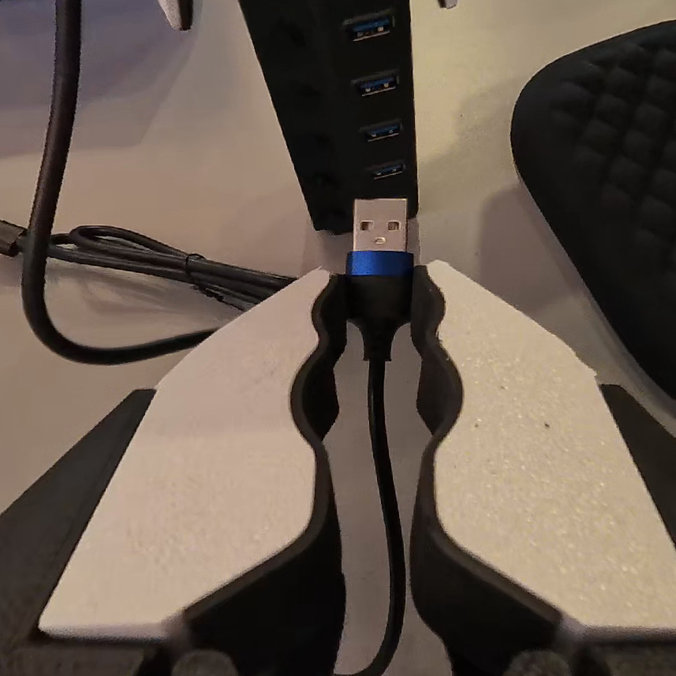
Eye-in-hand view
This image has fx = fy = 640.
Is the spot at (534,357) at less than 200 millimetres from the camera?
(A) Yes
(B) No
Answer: A
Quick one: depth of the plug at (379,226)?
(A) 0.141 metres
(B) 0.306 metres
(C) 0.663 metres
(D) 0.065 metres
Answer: A
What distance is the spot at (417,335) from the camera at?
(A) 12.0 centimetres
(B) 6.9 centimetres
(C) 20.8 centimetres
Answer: A
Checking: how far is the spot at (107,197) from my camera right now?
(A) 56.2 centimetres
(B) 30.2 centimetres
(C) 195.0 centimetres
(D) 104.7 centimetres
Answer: B
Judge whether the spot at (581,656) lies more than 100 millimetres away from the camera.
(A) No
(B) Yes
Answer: A
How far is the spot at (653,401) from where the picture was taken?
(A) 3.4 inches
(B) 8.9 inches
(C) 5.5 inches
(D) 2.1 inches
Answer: B
